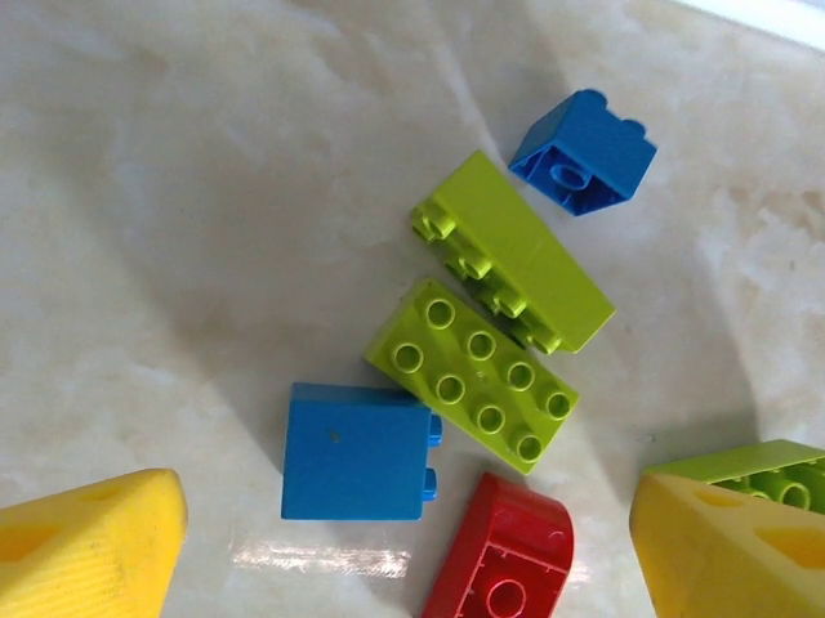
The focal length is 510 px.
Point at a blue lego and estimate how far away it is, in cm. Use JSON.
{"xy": [583, 155], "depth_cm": 14.9}
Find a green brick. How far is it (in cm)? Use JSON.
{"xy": [436, 346], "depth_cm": 15.3}
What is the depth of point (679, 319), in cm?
19.3
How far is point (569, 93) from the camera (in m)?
0.182
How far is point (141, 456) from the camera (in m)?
0.154
